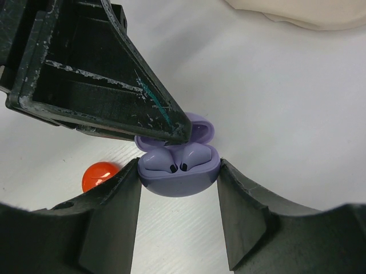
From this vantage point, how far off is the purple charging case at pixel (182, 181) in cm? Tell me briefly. Roughly 12.7 cm.
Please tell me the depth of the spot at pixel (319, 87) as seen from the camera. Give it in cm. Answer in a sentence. I'd estimate 25.4 cm.
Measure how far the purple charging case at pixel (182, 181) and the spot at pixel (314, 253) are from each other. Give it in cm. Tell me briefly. About 8.4 cm, straight-line.
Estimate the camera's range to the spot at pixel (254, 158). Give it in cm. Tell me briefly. 25.2 cm or so.
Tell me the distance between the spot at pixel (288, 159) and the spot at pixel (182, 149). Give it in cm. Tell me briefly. Around 17.0 cm, point to point.
